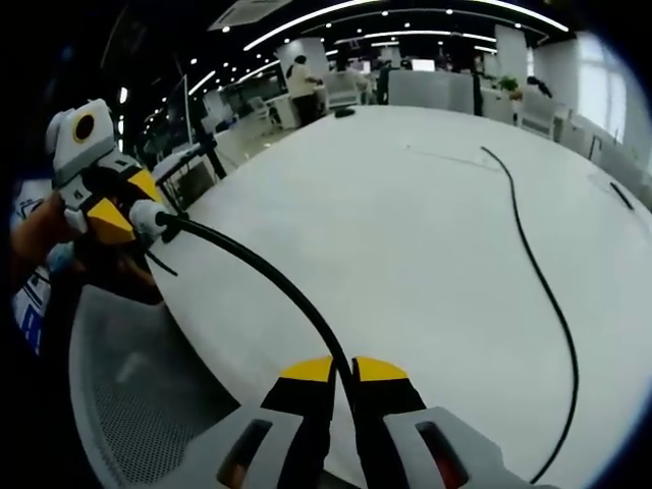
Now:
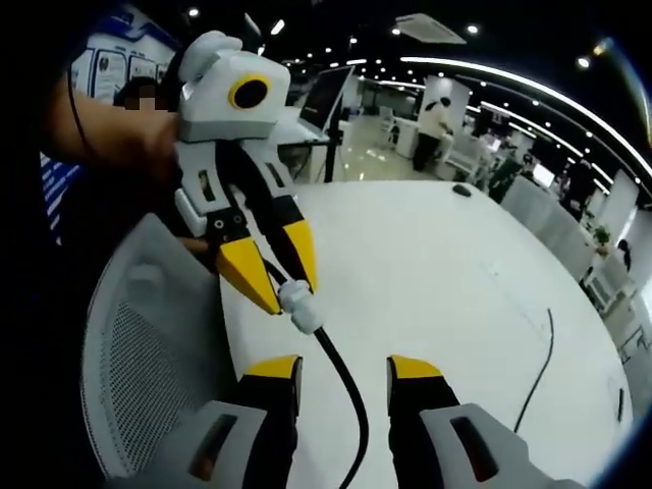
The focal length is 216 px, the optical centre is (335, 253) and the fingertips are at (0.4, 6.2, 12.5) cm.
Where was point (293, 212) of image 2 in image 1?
[136, 171]
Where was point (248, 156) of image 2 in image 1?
[103, 167]
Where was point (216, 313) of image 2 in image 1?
[178, 335]
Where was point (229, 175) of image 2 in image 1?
[94, 186]
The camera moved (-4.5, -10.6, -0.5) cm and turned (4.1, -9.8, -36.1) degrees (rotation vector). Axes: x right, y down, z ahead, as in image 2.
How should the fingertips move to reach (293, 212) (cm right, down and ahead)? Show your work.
In image 1: (136, 171)
Lens distortion: too large to triangulate
Estimated depth: about 14.1 cm
Right of the camera = (x - centre x) * depth / focal length = (293 - 335) * 14.1 / 216 = -2.7 cm
Down from the camera = (y - centre y) * depth / focal length = (212 - 253) * 14.1 / 216 = -2.7 cm
From the fingertips = (right, down, depth) - fingertips = (-2.7, -2.7, 14.1) - (0.4, 6.2, 12.5) = (-3.1, -8.9, 1.6) cm
If I closed now, would that point be between the fingertips? no
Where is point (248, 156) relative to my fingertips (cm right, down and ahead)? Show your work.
In image 1: (103, 167)
Lens distortion: too large to triangulate
Estimated depth: about 13.5 cm
Right of the camera: about -6.3 cm
Down from the camera: about -7.0 cm
From the fingertips = (right, down, depth) - fingertips = (-6.3, -7.0, 13.5) - (0.4, 6.2, 12.5) = (-6.7, -13.2, 1.0) cm
If I closed now, would that point be between the fingertips? no
